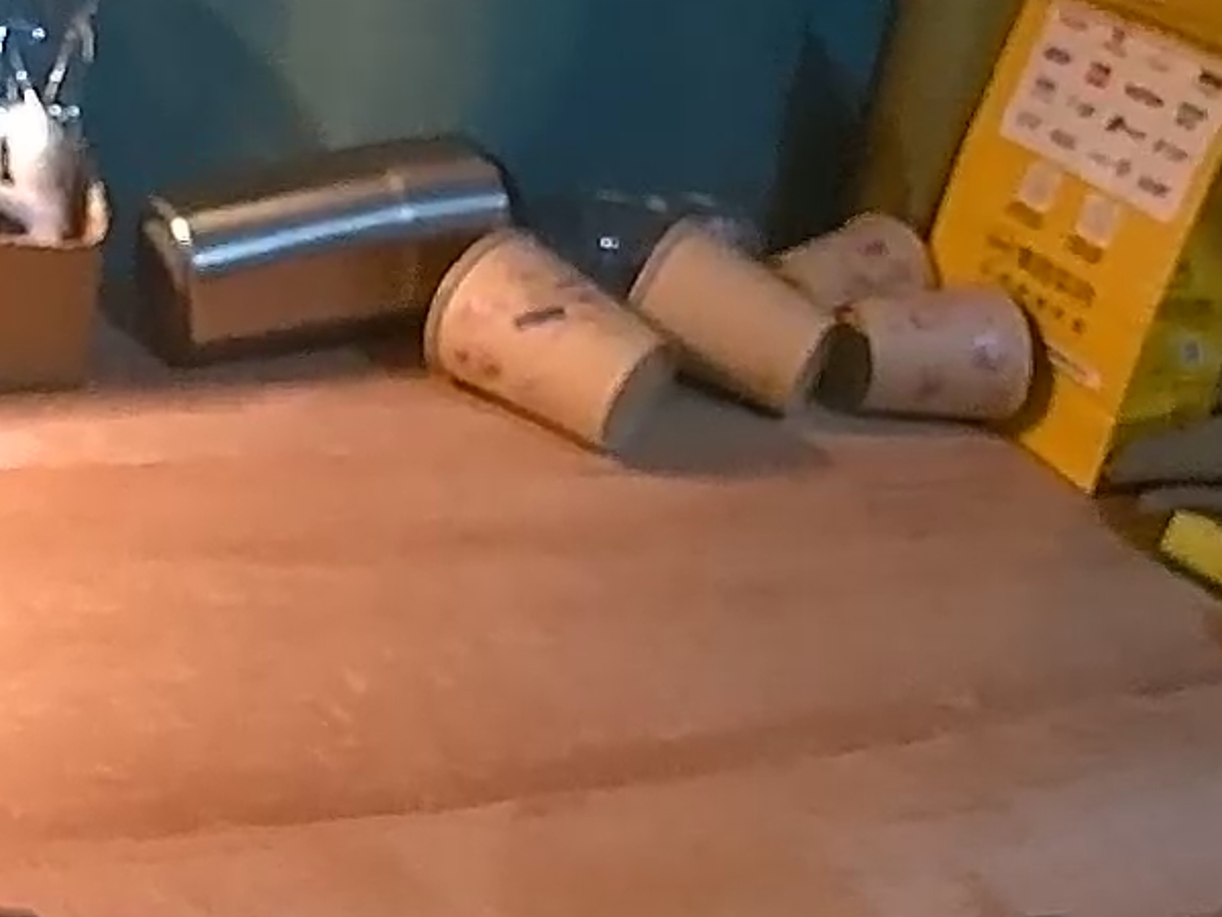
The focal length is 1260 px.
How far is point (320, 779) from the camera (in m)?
0.332
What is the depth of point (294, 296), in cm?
49.8
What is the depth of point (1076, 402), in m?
0.556
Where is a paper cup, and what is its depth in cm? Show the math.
Pixel: (526, 329)
Opposite edges: (507, 404), (589, 285)
Size in the image = sqrt((589 - 507)^2 + (404 - 285)^2) = 145 px
Real size: about 5.8 cm
Depth = focal length * real size / size in the image = 1260 * 5.8 / 145 = 50.4 cm
